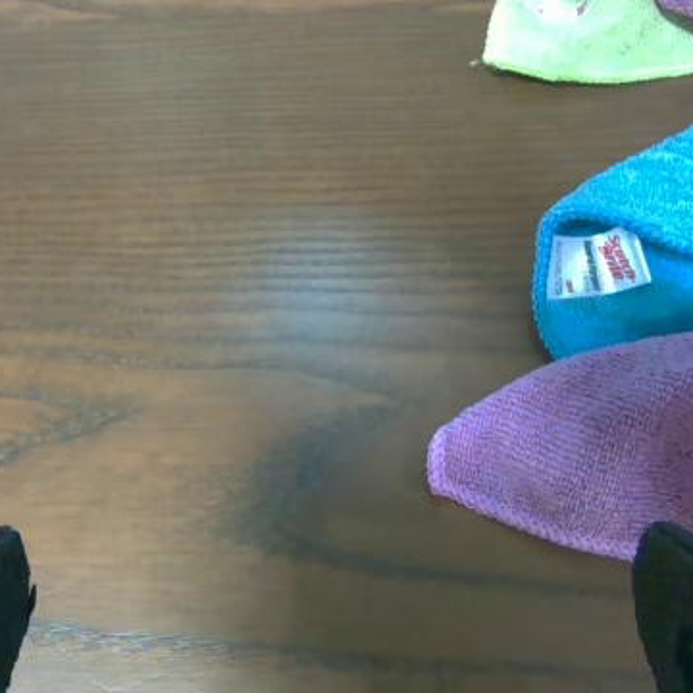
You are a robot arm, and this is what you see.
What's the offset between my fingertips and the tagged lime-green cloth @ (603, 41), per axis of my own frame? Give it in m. right by 0.106, then up by 0.078, then forward by 0.192
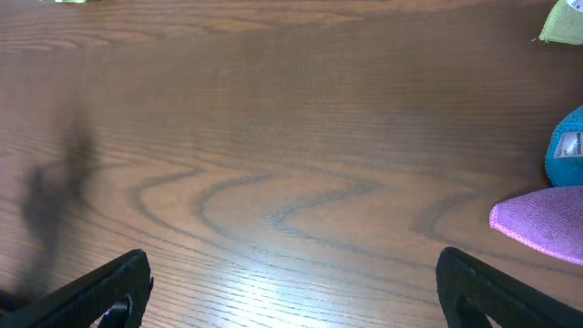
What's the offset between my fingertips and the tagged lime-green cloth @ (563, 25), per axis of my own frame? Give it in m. right by 0.223, then up by 0.073, then forward by 0.195
